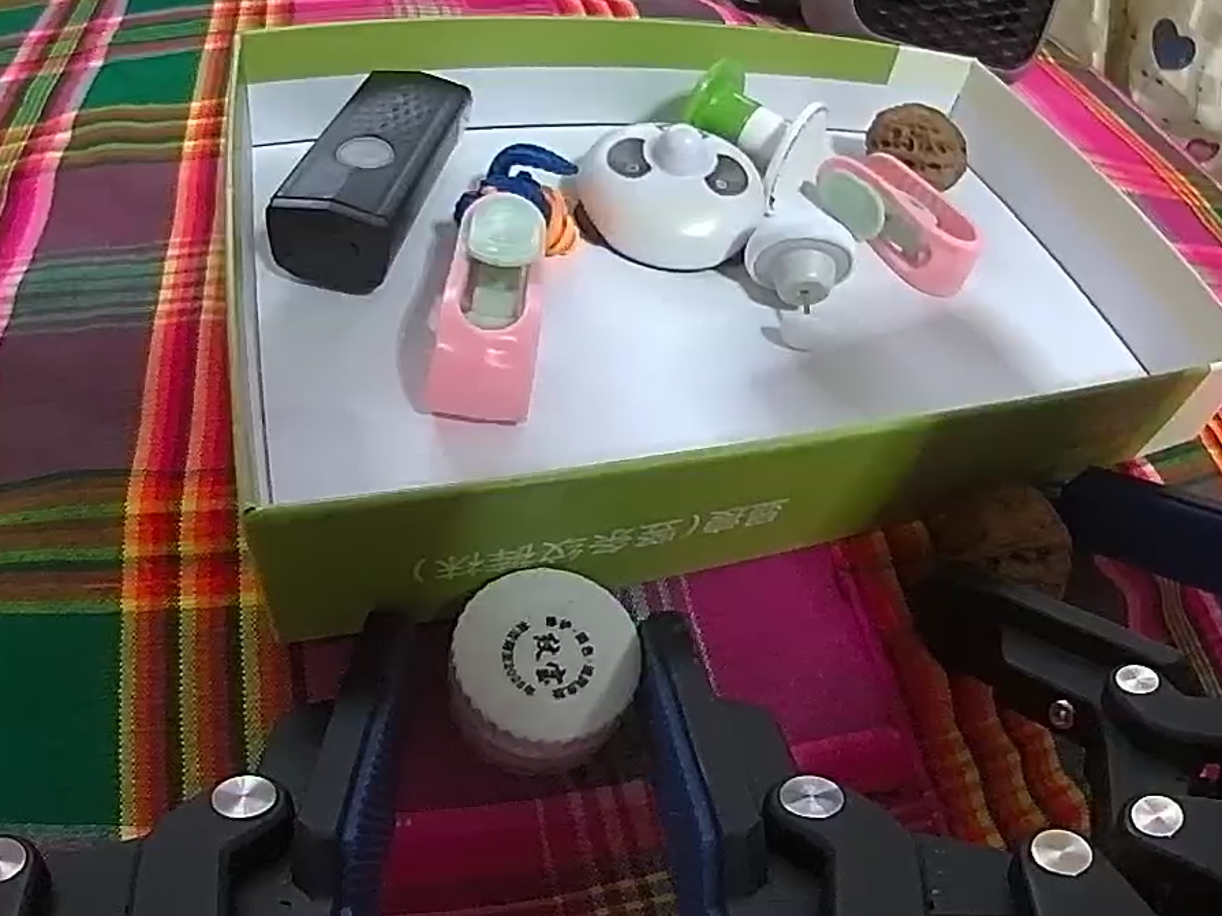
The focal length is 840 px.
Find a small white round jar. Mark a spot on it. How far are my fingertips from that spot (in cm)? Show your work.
Where the fingertips would meet: at (523, 642), depth ≈ 13.1 cm
Small white round jar: at (546, 677), depth ≈ 11.0 cm
Ahead = object depth - fingertip depth = 11.0 - 13.1 = -2.1 cm
Right of the fingertips ≈ 0.3 cm
Down from the fingertips ≈ 0.0 cm
Straight-line distance = √(ahead² + right² + down²) = √((-2.1)² + 0.3² + 0.0²) = 2.1 cm
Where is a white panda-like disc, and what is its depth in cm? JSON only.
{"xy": [669, 186], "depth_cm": 18.7}
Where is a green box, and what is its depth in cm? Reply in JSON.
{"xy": [662, 466], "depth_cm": 11.1}
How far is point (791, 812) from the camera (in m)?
0.08
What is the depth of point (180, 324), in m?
0.17
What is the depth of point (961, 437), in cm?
12.9
